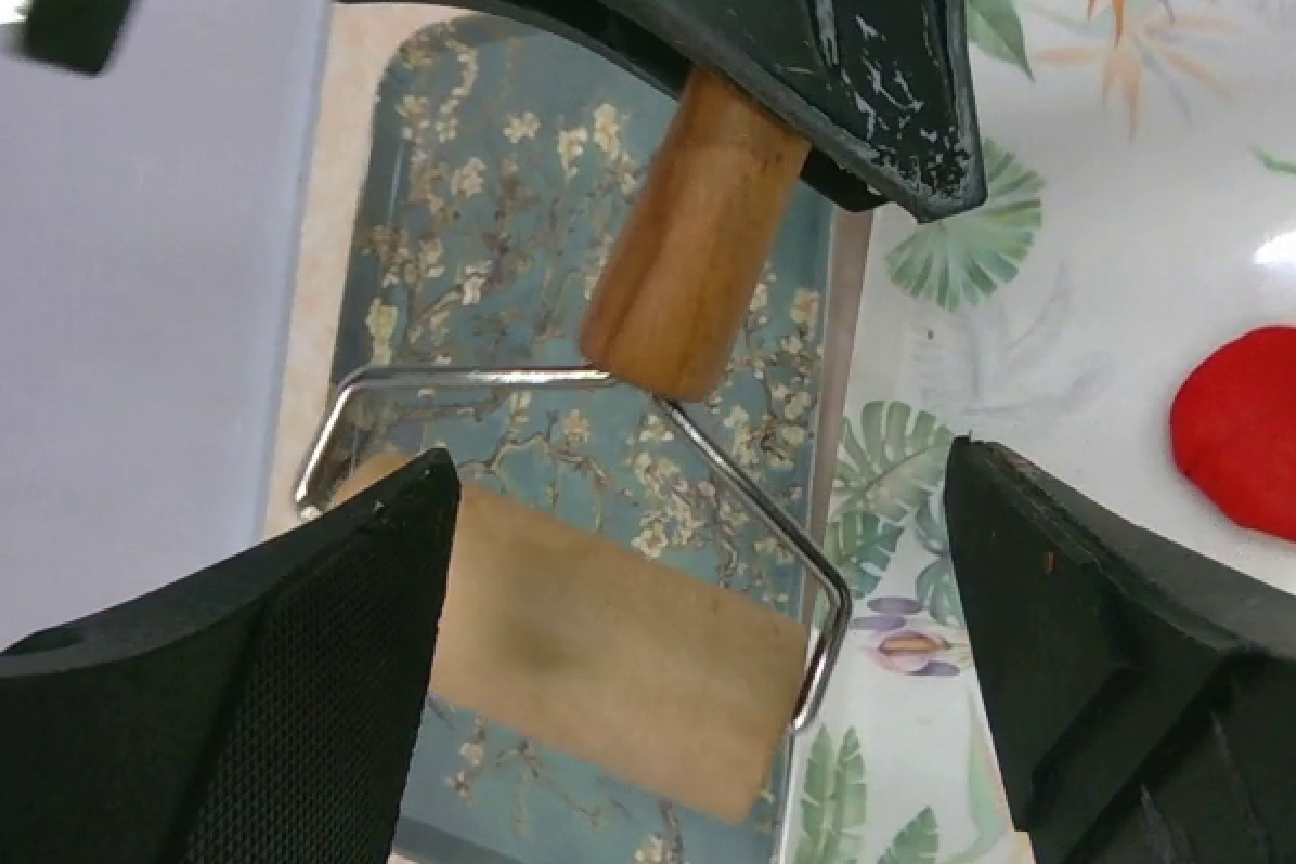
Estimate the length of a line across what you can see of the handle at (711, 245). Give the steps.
Physical span: about 2.5 cm
Endpoints: (634, 212), (761, 267)
Span in pixels = sqrt((761 - 634)^2 + (267 - 212)^2) = 138 px
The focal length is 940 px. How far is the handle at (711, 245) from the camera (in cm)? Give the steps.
Distance from the camera = focal length * physical span / span in pixels = 940 * 2.5 / 138 = 17.0 cm
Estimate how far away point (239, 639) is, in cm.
7.5
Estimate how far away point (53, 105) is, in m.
0.508
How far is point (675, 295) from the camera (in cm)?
16.4
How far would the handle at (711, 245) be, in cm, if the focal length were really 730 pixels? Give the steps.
Distance from the camera = focal length * physical span / span in pixels = 730 * 2.5 / 138 = 13.2 cm
